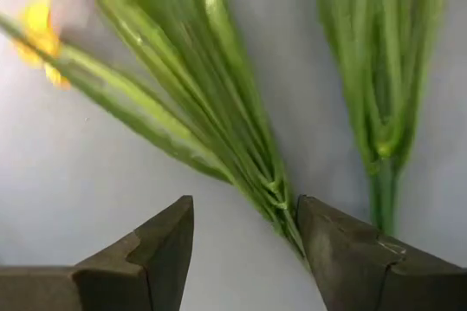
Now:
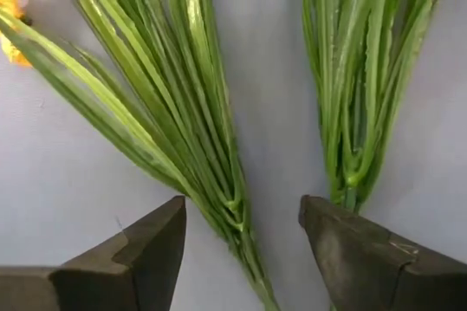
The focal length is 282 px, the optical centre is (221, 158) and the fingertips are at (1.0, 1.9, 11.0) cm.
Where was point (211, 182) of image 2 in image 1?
[251, 166]
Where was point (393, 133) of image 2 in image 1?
[426, 94]
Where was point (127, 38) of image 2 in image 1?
[155, 42]
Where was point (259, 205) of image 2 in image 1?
[300, 184]
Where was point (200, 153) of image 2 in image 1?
[238, 142]
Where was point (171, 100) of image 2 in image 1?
[204, 95]
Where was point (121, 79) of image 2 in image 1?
[153, 82]
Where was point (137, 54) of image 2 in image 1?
[165, 56]
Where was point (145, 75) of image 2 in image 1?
[174, 75]
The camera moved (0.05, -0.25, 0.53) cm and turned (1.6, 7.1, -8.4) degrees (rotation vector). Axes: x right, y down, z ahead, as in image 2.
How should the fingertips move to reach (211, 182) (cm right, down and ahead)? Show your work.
Same point in image 1: (251, 166)
Lens distortion: small
Corrected for the turn = (251, 166) rotated by (-1.6, -7.1, 8.4) degrees = (214, 176)
Shift in y = 176 − 182 = -6 px, too small to triangulate
Depth ≈ 10.3 cm
Right of the camera = (x − centre x) × depth ÷ focal length = (211 − 221) × 10.3 ÷ 282 = -0.4 cm
Down from the camera = (y − centre y) × depth ÷ focal length = (182 − 158) × 10.3 ÷ 282 = 0.9 cm
Offset = (right, down, depth) − fingertips = (-0.4, 0.9, 10.3) − (1.0, 1.9, 11.0) = (-1.4, -1.0, -0.7) cm
If I closed now, would that point be between the fingertips? maybe
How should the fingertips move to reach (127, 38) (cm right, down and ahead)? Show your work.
Same point in image 1: (155, 42)
Lens distortion: small
Corrected for the turn = (155, 42) rotated by (-1.6, -7.1, 8.4) degrees = (136, 36)
Shift in x = 136 − 127 = 9 px, too small to triangulate
Depth ≈ 10.0 cm
Right of the camera = (x − centre x) × depth ÷ focal length = (127 − 221) × 10.0 ÷ 282 = -3.3 cm
Down from the camera = (y − centre y) × depth ÷ focal length = (38 − 158) × 10.0 ÷ 282 = -4.3 cm
Offset = (right, down, depth) − fingertips = (-3.3, -4.3, 10.0) − (1.0, 1.9, 11.0) = (-4.3, -6.2, -1.0) cm
If I closed now, would that point be between the fingertips? no
